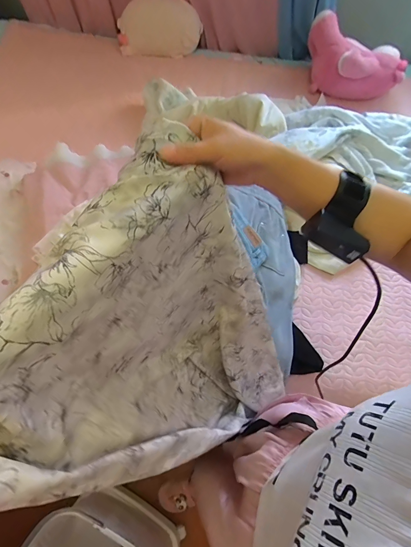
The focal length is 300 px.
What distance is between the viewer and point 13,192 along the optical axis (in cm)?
97.9

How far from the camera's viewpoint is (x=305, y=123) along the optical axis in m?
1.100

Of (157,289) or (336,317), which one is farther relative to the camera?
(336,317)

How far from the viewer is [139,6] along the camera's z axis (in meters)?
1.263

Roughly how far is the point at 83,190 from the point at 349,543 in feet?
3.194

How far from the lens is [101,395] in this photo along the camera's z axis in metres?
0.387

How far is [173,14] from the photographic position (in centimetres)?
128.8

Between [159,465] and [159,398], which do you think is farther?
[159,398]

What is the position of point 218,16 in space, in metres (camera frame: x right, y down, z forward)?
(0.053, -1.091, 1.305)

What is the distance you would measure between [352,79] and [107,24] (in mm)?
1115

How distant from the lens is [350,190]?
323 mm

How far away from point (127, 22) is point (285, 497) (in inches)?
67.17

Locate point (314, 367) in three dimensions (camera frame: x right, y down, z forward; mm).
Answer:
(308, 268, 852)

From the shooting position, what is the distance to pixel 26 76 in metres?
1.295

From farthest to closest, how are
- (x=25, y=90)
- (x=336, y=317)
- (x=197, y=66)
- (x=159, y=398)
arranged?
(x=197, y=66) > (x=25, y=90) > (x=336, y=317) > (x=159, y=398)

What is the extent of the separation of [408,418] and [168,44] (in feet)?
5.410

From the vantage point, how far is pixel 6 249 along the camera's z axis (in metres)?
0.899

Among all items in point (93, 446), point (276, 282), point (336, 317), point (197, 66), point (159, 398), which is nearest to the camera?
point (93, 446)

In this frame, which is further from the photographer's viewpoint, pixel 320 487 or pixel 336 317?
pixel 336 317

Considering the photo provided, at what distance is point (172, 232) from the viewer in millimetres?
327

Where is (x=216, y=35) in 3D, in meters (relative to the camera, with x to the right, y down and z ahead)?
(0.049, -1.074, 1.384)

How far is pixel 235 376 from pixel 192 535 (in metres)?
0.744

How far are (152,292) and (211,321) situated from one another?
261mm
